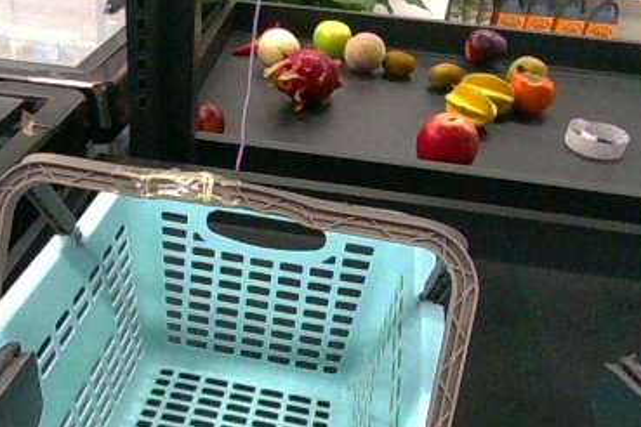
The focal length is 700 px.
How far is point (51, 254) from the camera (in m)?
0.498
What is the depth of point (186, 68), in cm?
89.1
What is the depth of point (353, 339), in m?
0.658
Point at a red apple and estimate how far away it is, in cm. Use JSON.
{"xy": [449, 137], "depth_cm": 107.2}
